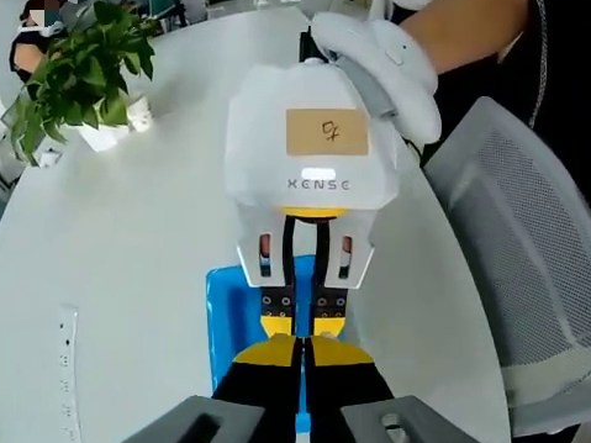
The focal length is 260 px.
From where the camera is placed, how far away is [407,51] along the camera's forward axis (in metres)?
0.064

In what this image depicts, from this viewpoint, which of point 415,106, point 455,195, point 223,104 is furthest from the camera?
point 223,104

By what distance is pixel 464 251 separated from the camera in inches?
12.79

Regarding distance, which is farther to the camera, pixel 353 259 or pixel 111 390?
pixel 111 390

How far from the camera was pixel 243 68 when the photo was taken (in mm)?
623

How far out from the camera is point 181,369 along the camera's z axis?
0.793 feet

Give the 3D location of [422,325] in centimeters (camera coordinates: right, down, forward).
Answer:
(14.2, 11.7, 25.2)

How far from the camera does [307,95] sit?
0.247 feet

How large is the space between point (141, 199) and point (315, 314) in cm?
36.7

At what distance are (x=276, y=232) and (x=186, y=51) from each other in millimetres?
1036

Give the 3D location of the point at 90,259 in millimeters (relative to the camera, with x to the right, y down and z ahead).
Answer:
(-335, 63, 326)

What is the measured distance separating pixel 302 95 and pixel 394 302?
0.259 metres

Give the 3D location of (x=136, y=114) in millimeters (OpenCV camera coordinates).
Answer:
(-349, -233, 458)

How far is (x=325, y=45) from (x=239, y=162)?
50 mm

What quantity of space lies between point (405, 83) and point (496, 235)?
322 millimetres

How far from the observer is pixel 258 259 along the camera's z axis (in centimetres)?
15.4

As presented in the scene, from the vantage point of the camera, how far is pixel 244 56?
682 millimetres

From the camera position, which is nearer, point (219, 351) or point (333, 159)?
point (333, 159)

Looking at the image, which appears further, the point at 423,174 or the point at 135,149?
the point at 135,149

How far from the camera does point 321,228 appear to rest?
0.160m

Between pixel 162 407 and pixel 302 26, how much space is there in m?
1.209

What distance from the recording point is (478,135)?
0.287 metres

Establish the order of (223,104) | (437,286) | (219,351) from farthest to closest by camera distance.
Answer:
(223,104) > (437,286) > (219,351)
